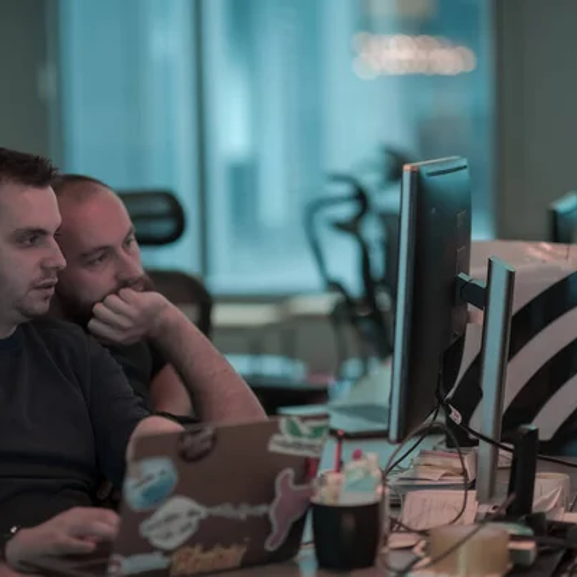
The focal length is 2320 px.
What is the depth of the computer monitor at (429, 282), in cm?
296.3
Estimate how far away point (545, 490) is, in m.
3.085
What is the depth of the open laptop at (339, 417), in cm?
388.1
